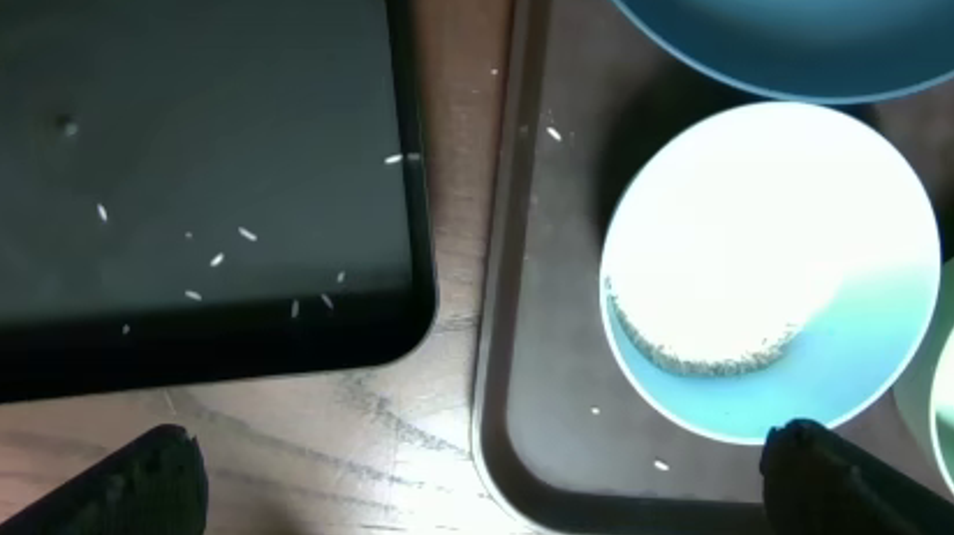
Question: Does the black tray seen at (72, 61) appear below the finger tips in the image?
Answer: No.

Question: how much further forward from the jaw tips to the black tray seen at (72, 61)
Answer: Roughly 204 mm.

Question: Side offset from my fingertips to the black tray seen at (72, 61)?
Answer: For the black tray seen at (72, 61): 152 mm left.

